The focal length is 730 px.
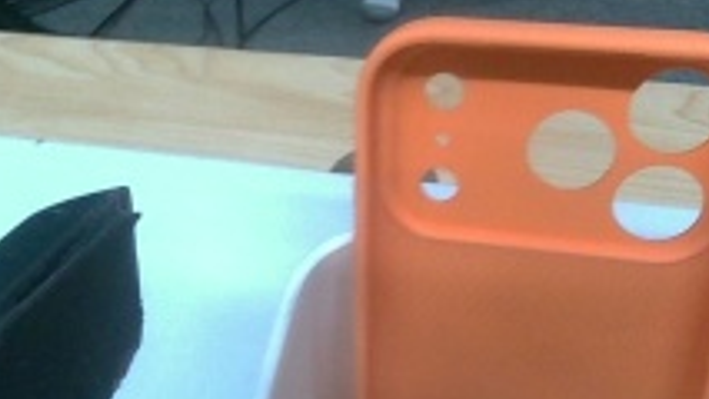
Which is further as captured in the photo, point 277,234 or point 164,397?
point 277,234

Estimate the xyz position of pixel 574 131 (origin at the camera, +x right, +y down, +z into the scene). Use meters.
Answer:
(0.098, -0.030, 0.319)

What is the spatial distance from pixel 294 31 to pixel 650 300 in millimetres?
1332

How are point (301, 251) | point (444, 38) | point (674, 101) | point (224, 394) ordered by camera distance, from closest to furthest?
1. point (444, 38)
2. point (224, 394)
3. point (301, 251)
4. point (674, 101)

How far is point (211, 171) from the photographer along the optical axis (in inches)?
12.05

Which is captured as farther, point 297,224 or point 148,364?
point 297,224

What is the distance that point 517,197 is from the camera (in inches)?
5.79

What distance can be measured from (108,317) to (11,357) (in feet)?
0.058

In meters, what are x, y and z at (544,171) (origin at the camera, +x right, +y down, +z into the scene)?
(0.079, -0.012, 0.300)

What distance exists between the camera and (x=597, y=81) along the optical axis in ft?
0.435

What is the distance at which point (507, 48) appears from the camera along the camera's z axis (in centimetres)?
12.8

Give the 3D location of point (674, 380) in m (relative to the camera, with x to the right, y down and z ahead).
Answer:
(0.068, 0.038, 0.152)

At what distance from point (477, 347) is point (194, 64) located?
273mm

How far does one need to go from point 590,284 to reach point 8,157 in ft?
0.871

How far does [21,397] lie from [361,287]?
9.4 cm

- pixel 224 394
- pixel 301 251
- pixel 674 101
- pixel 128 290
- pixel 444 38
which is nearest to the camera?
pixel 128 290

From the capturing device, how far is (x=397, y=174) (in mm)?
151

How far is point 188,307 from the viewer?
0.861 ft

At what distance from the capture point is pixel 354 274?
0.159 m

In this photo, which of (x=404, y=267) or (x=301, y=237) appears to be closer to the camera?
(x=404, y=267)

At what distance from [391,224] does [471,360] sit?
1.44 inches

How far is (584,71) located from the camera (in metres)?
0.132

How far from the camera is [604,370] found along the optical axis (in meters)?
0.155
